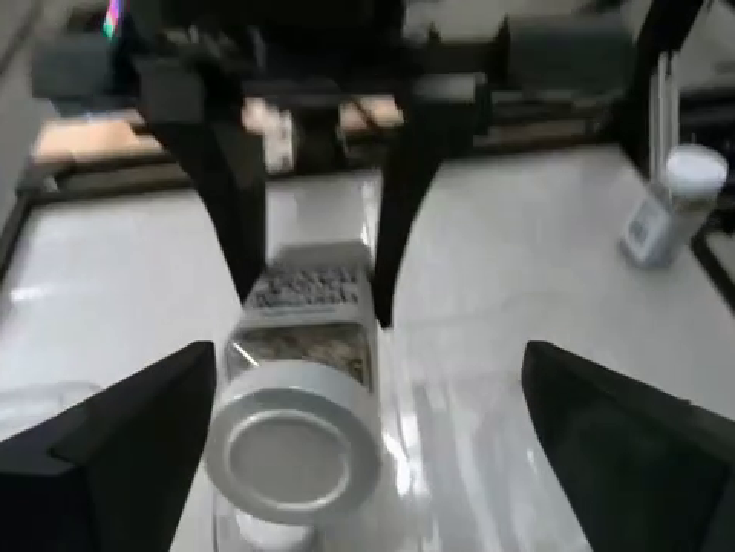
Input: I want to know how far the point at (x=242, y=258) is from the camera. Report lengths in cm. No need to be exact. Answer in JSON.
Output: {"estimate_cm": 17}
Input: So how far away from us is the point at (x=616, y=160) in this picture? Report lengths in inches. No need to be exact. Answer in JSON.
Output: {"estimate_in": 24}
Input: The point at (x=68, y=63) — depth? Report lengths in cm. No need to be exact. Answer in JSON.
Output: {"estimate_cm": 14}
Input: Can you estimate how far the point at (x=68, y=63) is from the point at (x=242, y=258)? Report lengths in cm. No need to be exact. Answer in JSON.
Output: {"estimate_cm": 8}
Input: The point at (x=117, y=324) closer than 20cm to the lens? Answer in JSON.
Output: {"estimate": false}
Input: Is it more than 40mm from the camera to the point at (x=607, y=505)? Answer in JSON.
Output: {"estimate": true}
